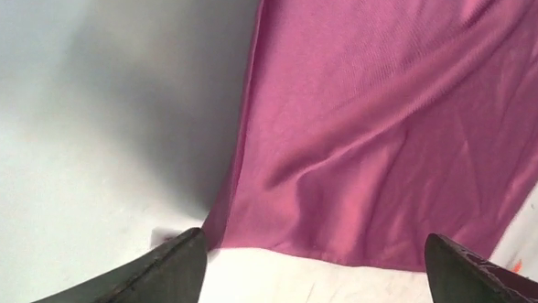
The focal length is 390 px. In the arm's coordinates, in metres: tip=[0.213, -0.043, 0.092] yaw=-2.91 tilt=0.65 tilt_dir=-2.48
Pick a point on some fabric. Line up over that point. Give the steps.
Fabric: pixel (430, 76)
Going straight down, the gripper lands at: (222, 151)
Error right in the image: about 0.153 m
Error up in the image: about 0.010 m
Image right, in the arm's axes = (cos(yaw), sin(yaw)) = (cos(-2.91), sin(-2.91)) = (-0.973, -0.230)
Image up, in the arm's axes = (-sin(yaw), cos(yaw)) = (0.230, -0.973)
Move = error right * image right + error up * image up = 0.153 * (-0.973, -0.230) + 0.010 * (0.230, -0.973) = (-0.147, -0.045) m
New position = tip + move = (0.213, -0.043) + (-0.147, -0.045) = (0.066, -0.088) m
Length of the move = sqrt((-0.147)^2 + (-0.045)^2) = 0.154 m
Lined up to begin with (within 0.02 m)? 0.154 >= 0.02, so no
